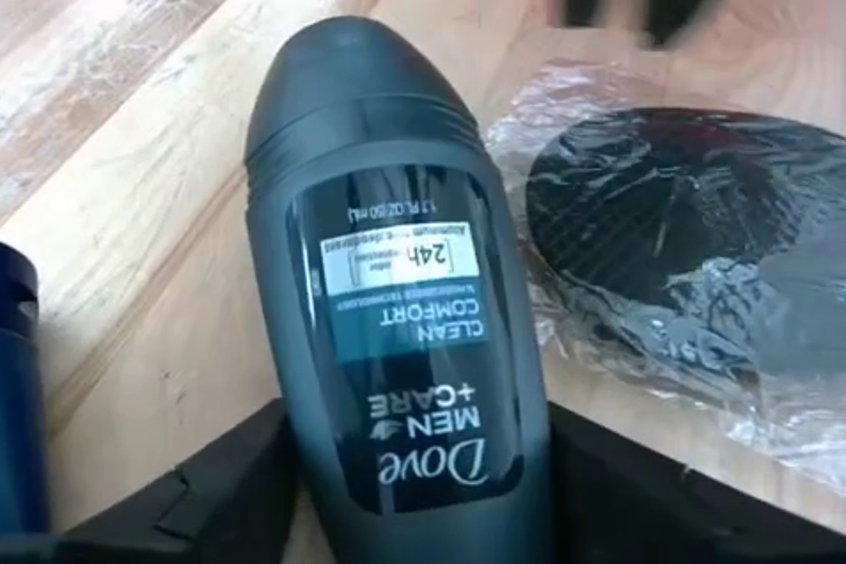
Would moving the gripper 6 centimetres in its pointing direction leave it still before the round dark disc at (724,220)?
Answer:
no
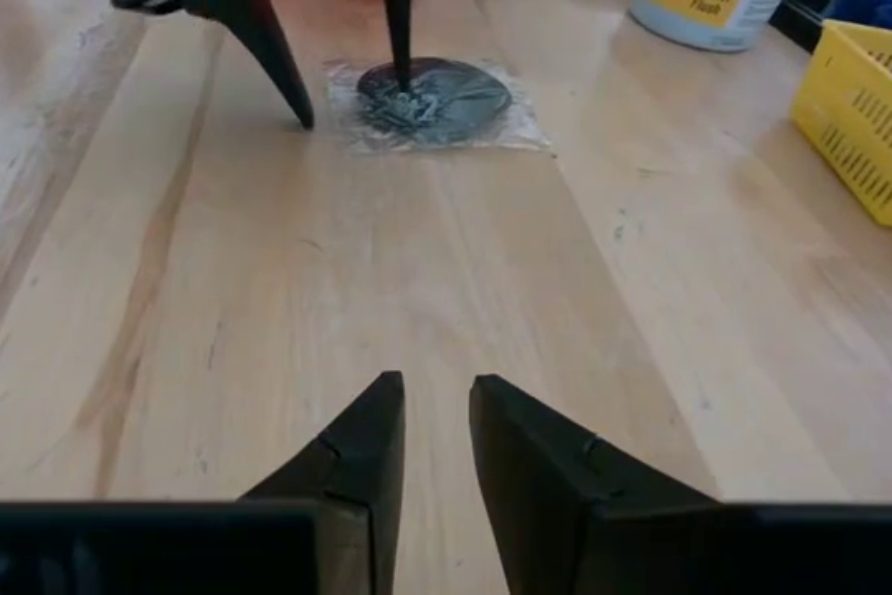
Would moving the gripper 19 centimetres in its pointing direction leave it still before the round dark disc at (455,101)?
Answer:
yes
